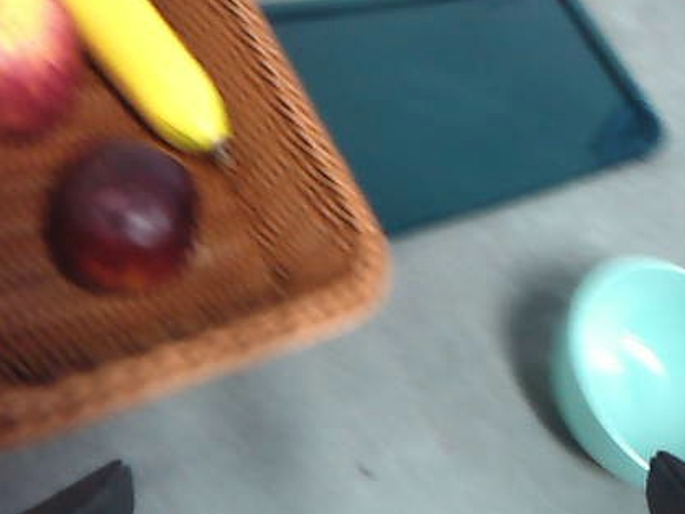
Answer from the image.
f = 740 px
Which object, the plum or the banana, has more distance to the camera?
the banana

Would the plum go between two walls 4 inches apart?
yes

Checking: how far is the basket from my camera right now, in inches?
13.3 inches

